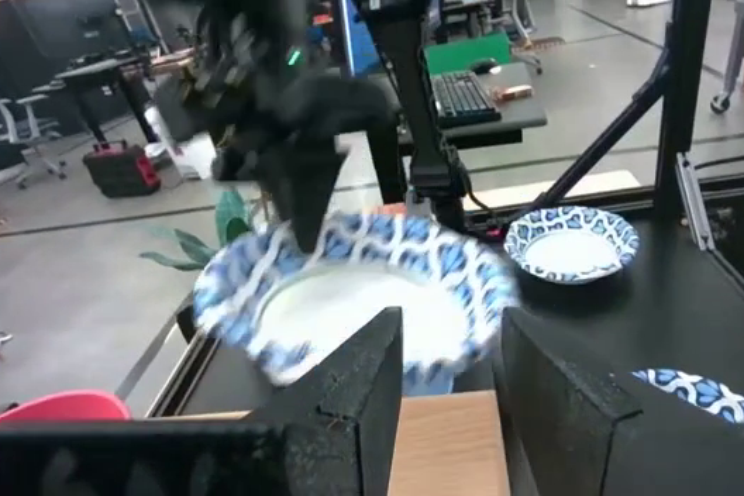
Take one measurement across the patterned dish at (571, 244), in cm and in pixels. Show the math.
Actual size: about 18.1 cm
Edge pixels: (505, 245), (637, 245)
Size in pixels = 637 - 505 = 132 px
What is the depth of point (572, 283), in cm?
59.5
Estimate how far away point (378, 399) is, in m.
0.070
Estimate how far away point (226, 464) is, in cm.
3.6
